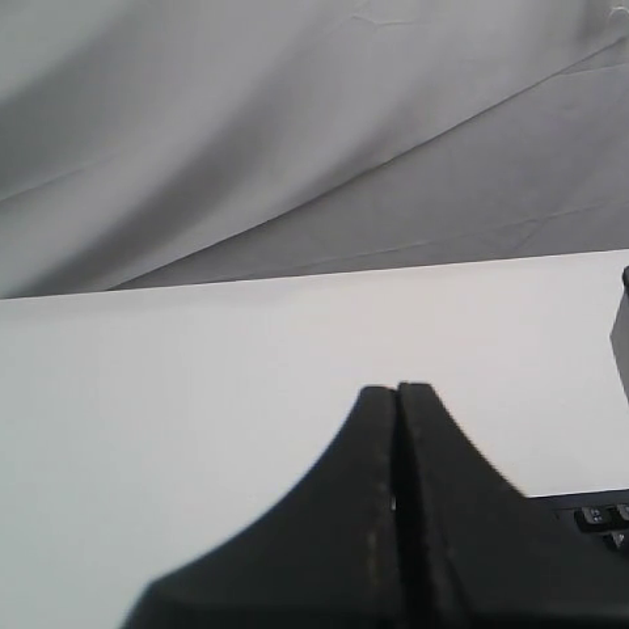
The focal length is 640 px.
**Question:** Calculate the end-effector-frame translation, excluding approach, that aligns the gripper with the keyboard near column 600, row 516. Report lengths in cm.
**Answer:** It needs 10.1 cm right and 14.6 cm down.

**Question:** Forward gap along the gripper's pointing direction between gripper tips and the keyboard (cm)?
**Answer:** 15.8 cm in the pointing direction.

